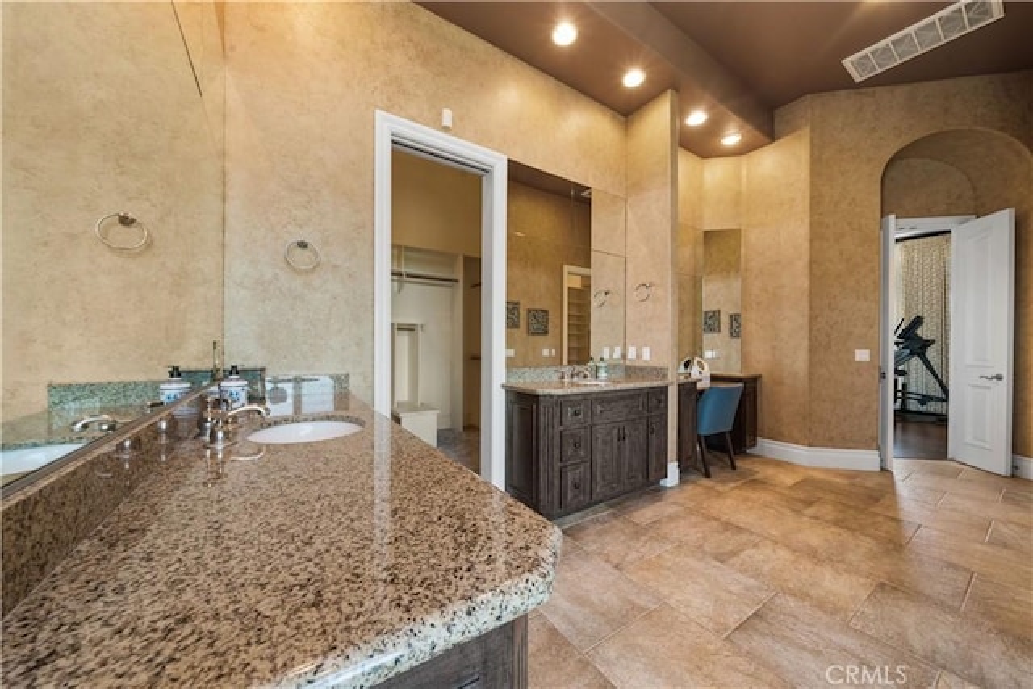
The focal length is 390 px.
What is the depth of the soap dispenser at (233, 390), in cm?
142.5
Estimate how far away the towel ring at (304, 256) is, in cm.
200.3
